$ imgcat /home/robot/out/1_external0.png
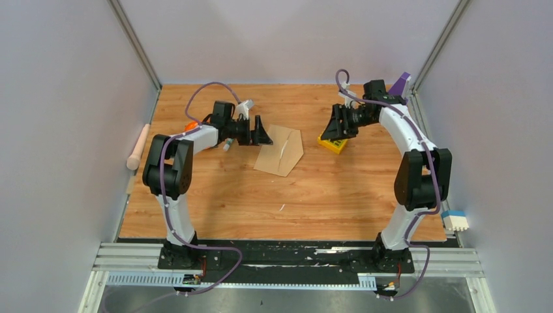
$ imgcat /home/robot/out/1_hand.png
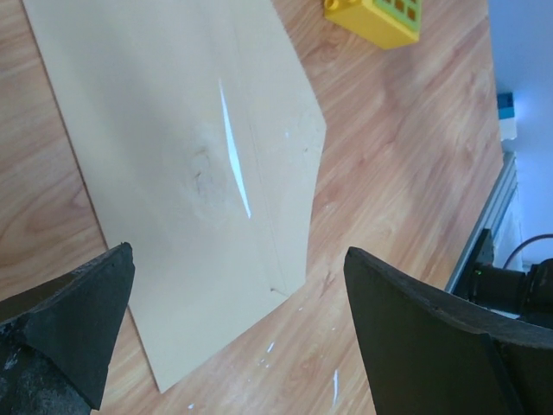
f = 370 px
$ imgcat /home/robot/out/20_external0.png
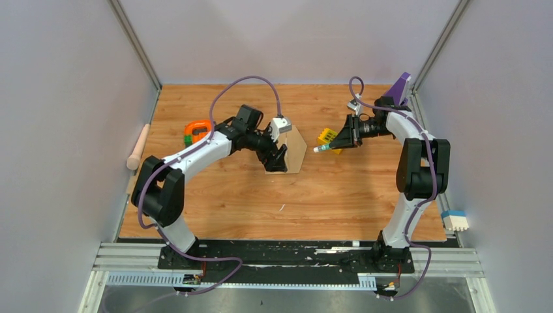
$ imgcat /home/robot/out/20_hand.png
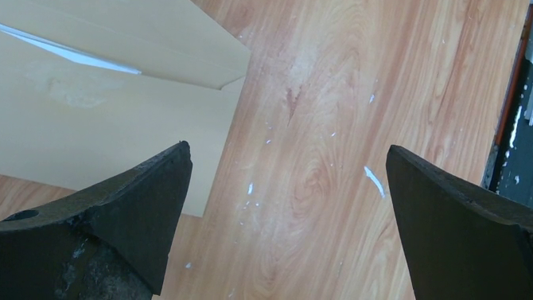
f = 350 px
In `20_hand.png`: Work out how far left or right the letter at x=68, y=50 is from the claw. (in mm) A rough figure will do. Roughly 147 mm to the left for the letter at x=68, y=50.
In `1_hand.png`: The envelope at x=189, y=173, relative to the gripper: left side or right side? Left, no doubt.
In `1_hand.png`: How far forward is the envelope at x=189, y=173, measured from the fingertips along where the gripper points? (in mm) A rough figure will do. 66 mm in the pointing direction.
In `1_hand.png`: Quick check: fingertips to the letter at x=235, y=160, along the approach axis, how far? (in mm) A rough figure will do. Close to 87 mm.
